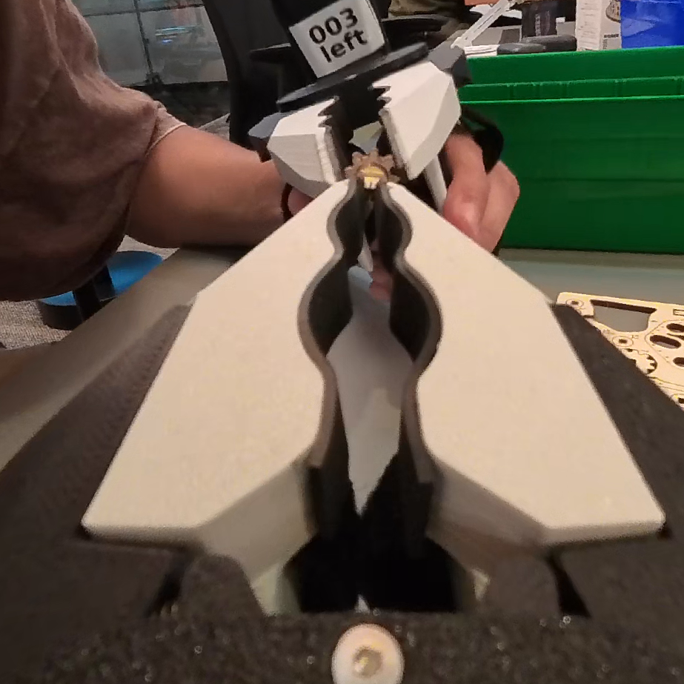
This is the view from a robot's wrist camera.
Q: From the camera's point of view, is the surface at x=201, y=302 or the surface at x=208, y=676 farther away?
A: surface at x=201, y=302
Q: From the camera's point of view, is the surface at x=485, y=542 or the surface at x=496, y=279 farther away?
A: surface at x=496, y=279
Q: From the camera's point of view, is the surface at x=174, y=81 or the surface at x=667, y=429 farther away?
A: surface at x=174, y=81
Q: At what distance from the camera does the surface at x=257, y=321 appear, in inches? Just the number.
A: 3.7
